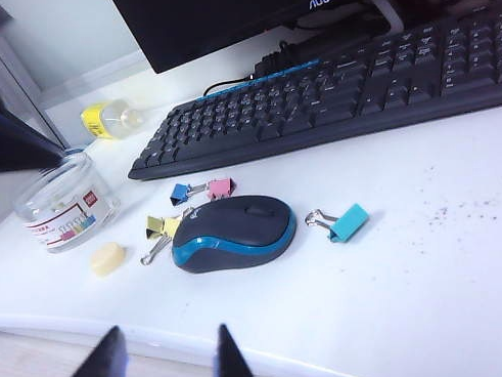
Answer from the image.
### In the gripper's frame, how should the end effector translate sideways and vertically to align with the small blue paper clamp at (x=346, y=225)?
right 8.7 centimeters and down 11.3 centimeters

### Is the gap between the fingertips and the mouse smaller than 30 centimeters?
yes

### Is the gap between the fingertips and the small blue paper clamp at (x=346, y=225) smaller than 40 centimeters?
yes

